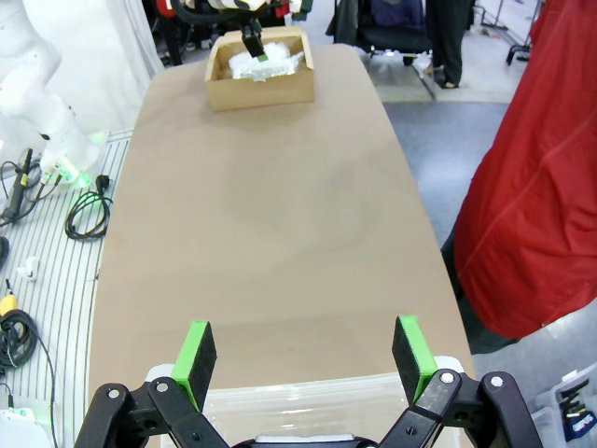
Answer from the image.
Q: Point (x=220, y=188) closer than point (x=80, y=217)? Format: JSON
A: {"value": true}
Q: is the camera less than 100 cm away from point (x=64, y=77)
Format: JSON
A: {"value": false}
Q: Which sits in front relative to the camera, point (x=117, y=177) or point (x=325, y=132)? Format: JSON
A: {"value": "point (x=325, y=132)"}
Q: Estimate how far point (x=220, y=188) lies from point (x=80, y=217) in the physical scene. Report lengths in cm. Format: JSON
A: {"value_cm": 46.7}
Q: From point (x=325, y=132), how far is point (x=117, y=177) (cm)? Format: JSON
A: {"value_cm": 58.3}
Q: For point (x=223, y=110) and point (x=547, y=174), which is farther from the camera? Format: JSON
A: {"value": "point (x=223, y=110)"}
Q: Judging from the image, how far is point (x=64, y=77) from point (x=547, y=174) (cm)? Format: JSON
A: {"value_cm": 216.6}
